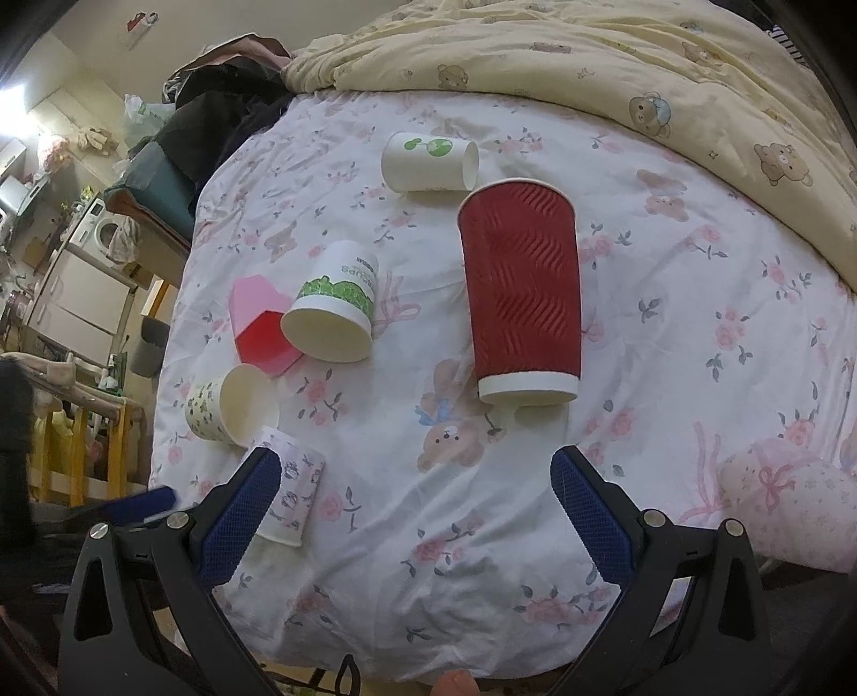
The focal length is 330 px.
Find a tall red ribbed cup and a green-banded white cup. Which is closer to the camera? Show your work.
Tall red ribbed cup: at (522, 299), depth ≈ 16.9 cm
Green-banded white cup: at (335, 310), depth ≈ 21.5 cm
Compare the depths: 16.9 < 21.5
Closer to the camera: tall red ribbed cup
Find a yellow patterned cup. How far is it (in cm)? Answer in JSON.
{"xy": [231, 403], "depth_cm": 22.9}
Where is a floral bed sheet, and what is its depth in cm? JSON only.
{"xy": [669, 342], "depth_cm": 16.8}
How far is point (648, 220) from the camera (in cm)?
20.2
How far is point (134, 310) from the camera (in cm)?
179.1
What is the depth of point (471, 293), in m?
0.201
